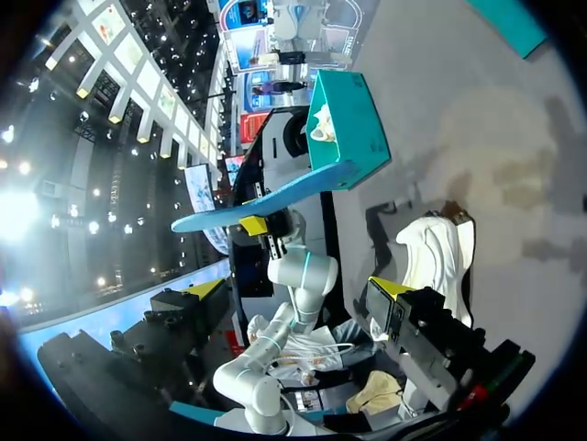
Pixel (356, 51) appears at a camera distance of 1.5 ft.
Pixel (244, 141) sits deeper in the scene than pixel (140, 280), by 8.0 ft.
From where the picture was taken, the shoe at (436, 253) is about 0.7 ft away.
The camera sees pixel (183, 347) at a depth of 0.2 ft.
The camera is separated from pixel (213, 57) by 19.7 ft.
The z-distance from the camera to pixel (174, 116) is 18.2 ft.
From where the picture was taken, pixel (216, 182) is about 22.1 ft away.
